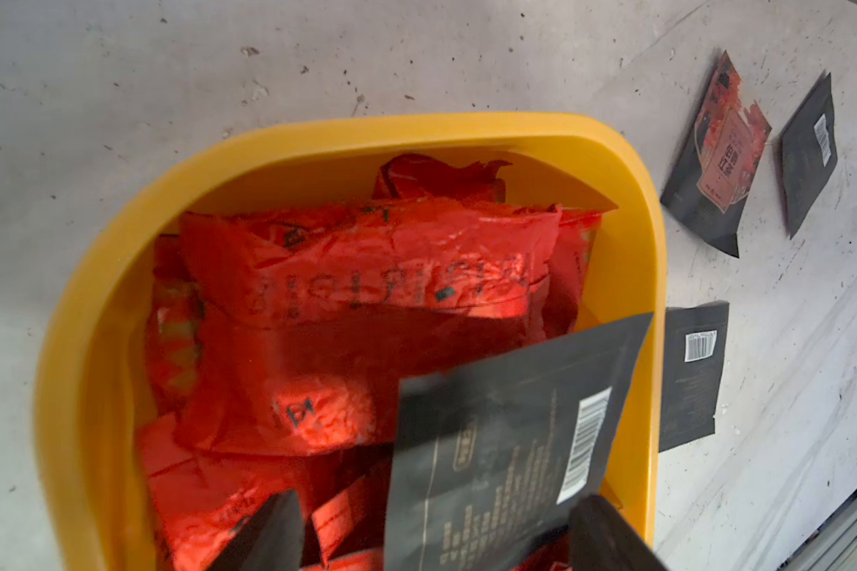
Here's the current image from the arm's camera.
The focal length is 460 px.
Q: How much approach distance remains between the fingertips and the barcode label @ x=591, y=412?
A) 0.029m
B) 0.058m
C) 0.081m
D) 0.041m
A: D)
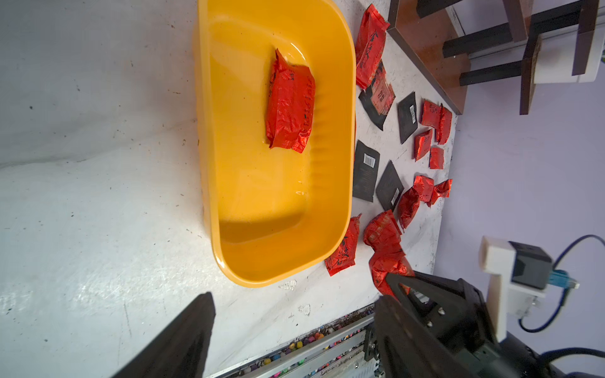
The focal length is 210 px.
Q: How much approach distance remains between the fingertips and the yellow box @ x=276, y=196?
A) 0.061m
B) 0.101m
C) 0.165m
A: C)
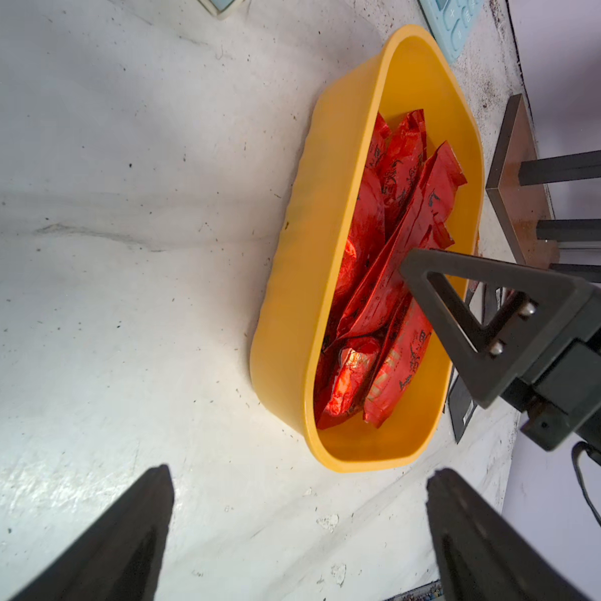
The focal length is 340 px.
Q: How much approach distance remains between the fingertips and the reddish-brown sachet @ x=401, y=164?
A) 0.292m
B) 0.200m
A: B)
